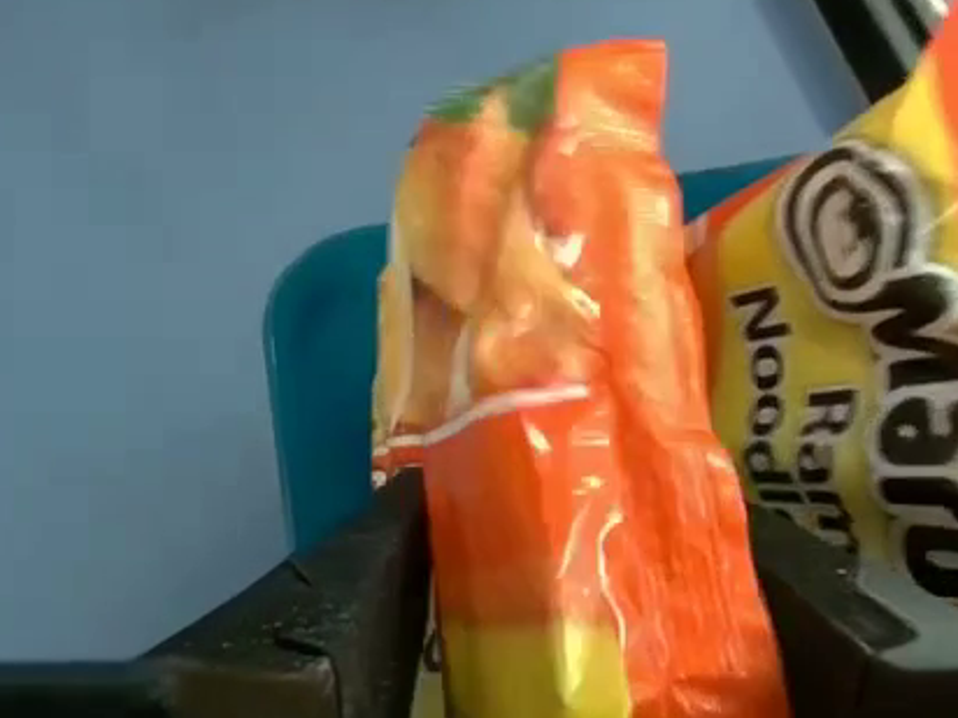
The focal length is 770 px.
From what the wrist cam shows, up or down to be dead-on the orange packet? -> That's a move up.
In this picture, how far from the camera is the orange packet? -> Depth: 7.7 centimetres.
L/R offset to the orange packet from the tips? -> 0.3 centimetres left or so.
